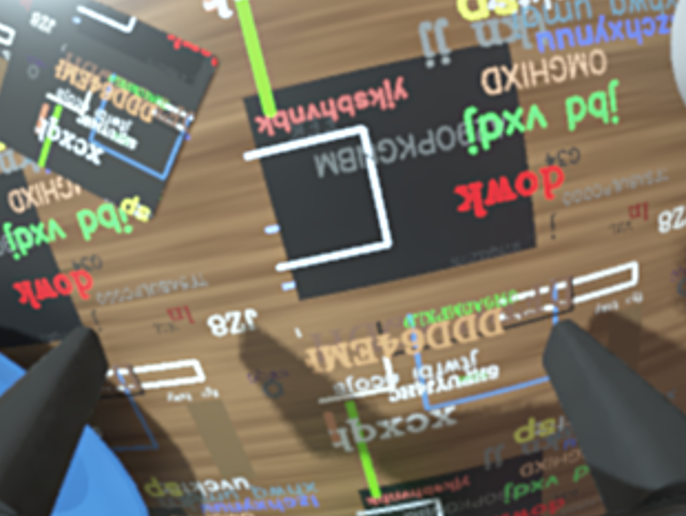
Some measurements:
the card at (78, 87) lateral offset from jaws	7.2 cm left
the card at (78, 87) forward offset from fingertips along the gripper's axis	5.1 cm
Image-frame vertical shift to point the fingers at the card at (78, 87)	Up
